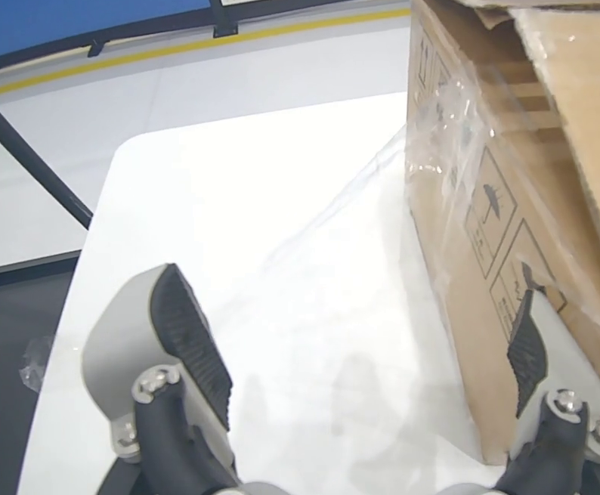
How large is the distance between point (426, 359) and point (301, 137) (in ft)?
0.901

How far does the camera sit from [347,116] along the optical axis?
1.354ft

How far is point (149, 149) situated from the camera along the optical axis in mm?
441

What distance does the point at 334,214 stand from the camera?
331 millimetres

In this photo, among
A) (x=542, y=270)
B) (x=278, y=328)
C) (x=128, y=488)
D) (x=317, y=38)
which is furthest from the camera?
(x=317, y=38)

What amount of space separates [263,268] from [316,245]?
4.9 centimetres

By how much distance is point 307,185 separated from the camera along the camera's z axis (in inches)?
14.16

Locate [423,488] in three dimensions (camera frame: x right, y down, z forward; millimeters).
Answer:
(70, 140, 188)

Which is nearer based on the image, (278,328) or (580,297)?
(580,297)

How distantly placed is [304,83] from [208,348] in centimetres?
181.1

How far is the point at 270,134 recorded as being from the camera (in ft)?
1.373

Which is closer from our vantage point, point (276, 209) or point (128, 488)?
point (128, 488)

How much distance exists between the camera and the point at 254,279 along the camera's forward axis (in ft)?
1.003

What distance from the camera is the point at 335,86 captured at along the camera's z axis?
5.519 ft

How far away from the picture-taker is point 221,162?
403 mm

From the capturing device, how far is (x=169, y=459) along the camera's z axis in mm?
71

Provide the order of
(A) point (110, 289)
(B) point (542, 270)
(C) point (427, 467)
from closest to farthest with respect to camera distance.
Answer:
(B) point (542, 270), (C) point (427, 467), (A) point (110, 289)

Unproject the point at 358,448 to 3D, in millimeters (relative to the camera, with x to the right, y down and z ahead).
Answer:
(35, 124, 210)

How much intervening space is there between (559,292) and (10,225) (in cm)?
178.9

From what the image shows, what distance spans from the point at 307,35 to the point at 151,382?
2.262 m

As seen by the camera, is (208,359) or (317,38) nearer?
(208,359)

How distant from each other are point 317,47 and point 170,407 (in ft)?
6.984

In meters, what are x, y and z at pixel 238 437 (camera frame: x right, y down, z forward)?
(-0.041, 0.123, 0.231)
